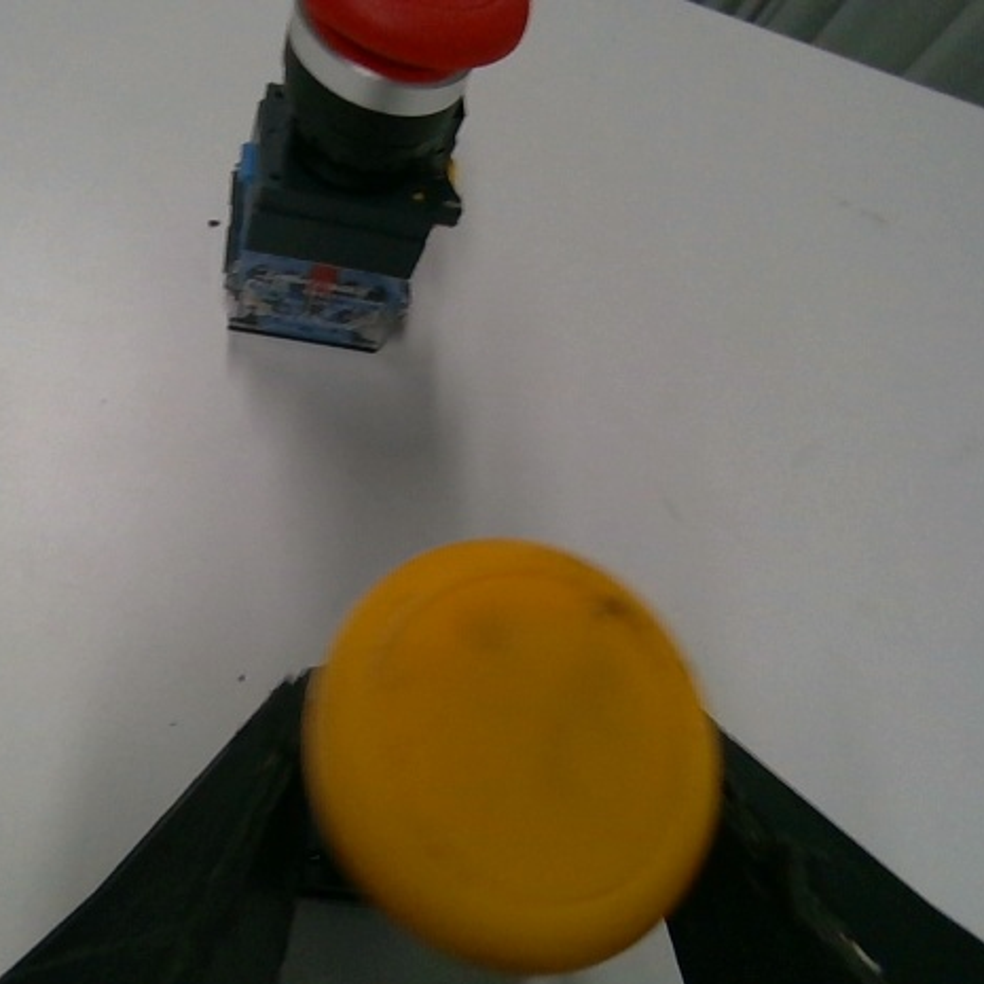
(1) Tell me how wide the yellow button is.
(A) 1.5 in
(B) 0.7 in
Solution: (A)
